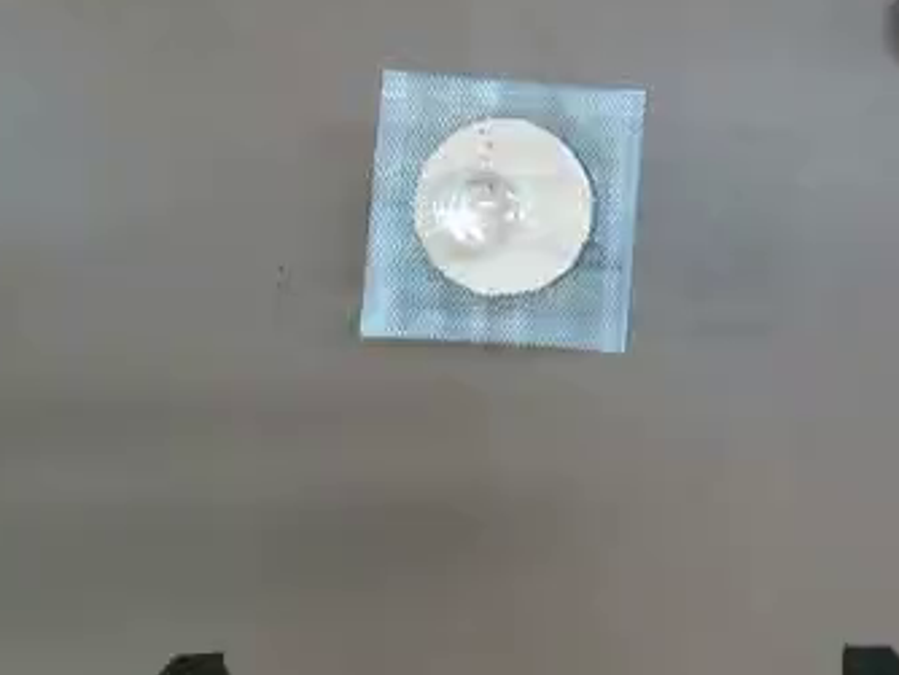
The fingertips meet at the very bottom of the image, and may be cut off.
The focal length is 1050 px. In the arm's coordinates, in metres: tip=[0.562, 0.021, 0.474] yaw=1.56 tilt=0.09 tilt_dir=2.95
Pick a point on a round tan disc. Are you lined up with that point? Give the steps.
Round tan disc: pixel (501, 194)
Spot straight below the gripper: (580, 358)
Offset right in the picture ≈ -0.035 m
Offset up in the picture ≈ 0.090 m
Picture right, in the arm's axes = (cos(yaw), sin(yaw)) = (cos(1.56), sin(1.56)) = (0.011, 1.000)
Picture up, in the arm's axes = (-sin(yaw), cos(yaw)) = (-1.000, 0.011)
Move = offset right × picture right + offset up × picture up = -0.035 × (0.011, 1.000) + 0.090 × (-1.000, 0.011) = (-0.090, -0.034) m
New position = tip + move = (0.562, 0.021) + (-0.090, -0.034) = (0.472, -0.013) m
Distance to move = √((-0.090)² + (-0.034)²) = 0.096 m
Lined up (within 0.02 m)? 0.096 ≥ 0.02, so no
